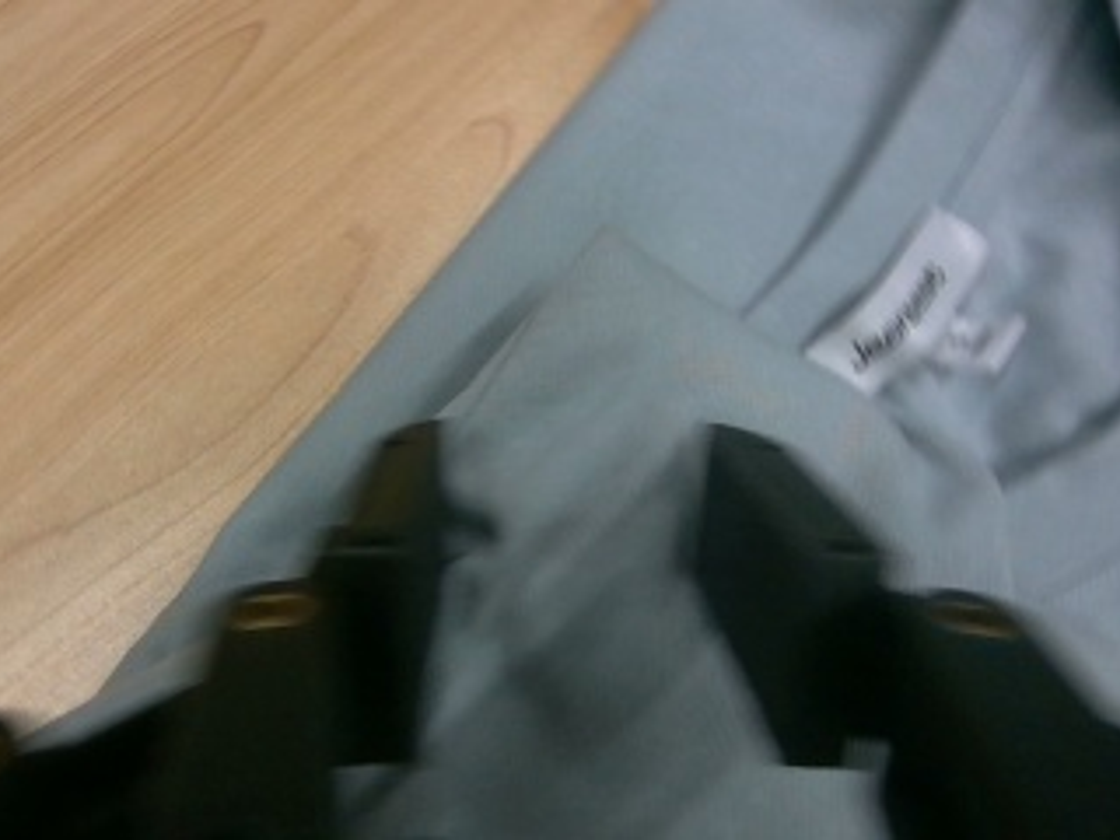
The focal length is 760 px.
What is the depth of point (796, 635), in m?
0.07
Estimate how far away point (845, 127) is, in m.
0.16
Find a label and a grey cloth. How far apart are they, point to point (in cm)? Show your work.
Label: pixel (887, 337), depth ≈ 13.8 cm
Grey cloth: pixel (712, 211), depth ≈ 15.1 cm
Difference in the image plane ≈ 3.9 cm
Depth difference = 15.1 − 13.8 = 1.3 cm
Straight-line distance = √(difference in the image plane² + depth difference²) = √(3.9² + 1.3²) = 4.1 cm
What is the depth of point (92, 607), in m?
0.14
